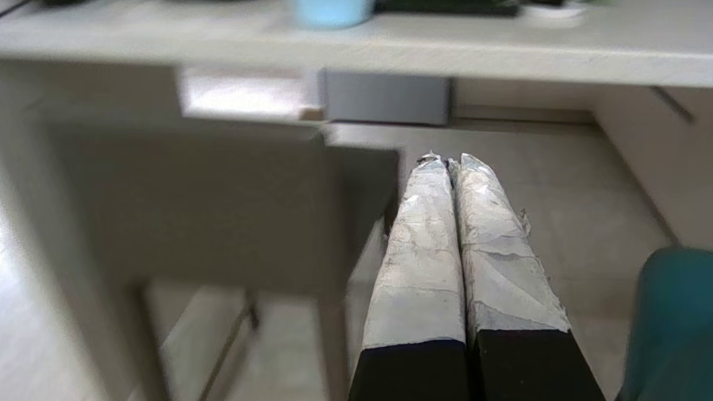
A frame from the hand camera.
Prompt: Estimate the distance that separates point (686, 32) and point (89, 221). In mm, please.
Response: 847 mm

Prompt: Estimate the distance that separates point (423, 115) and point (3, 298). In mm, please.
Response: 1831 mm

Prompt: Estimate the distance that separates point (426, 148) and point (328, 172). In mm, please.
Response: 1813 mm

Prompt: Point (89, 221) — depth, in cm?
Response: 66.5 cm

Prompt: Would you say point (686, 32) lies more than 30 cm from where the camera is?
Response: yes

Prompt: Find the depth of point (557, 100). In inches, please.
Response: 96.5 in

